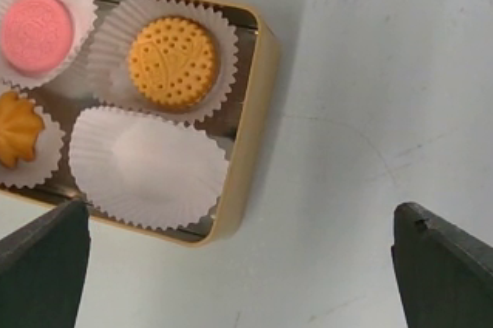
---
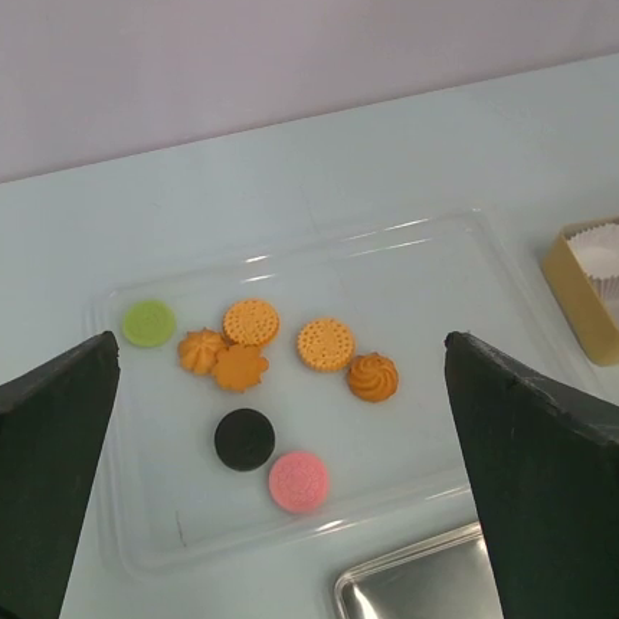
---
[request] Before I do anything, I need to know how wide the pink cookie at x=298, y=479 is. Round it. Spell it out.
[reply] Four centimetres
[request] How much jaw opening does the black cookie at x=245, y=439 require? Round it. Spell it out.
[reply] Four centimetres
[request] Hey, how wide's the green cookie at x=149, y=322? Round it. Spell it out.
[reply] Five centimetres
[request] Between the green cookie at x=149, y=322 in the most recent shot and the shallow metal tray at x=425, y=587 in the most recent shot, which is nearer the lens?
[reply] The shallow metal tray
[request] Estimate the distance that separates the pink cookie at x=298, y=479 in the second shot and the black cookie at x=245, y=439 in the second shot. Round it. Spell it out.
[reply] Five centimetres
